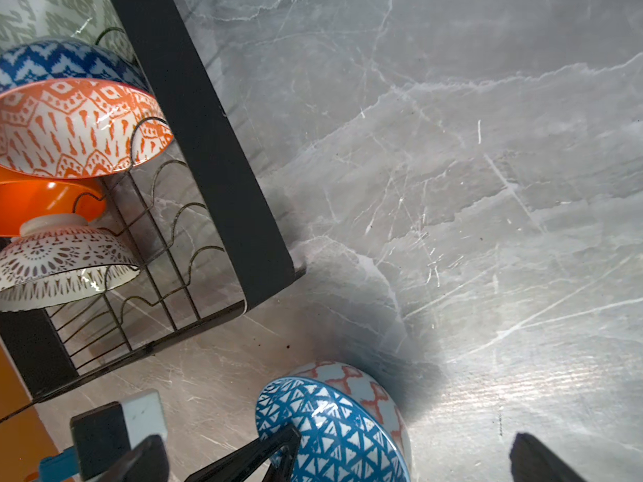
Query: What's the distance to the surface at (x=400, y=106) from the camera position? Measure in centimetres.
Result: Somewhere near 21.0 centimetres.
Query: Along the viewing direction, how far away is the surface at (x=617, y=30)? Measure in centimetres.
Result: I'd estimate 15.5 centimetres.
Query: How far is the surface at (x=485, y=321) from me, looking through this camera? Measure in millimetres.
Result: Looks like 213 millimetres.
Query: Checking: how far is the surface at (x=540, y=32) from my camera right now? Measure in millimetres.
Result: I'd estimate 169 millimetres.
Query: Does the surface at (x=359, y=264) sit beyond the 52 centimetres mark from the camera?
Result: nope
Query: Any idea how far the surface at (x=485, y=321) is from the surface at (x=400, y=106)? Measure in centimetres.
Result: Estimated: 13.5 centimetres.
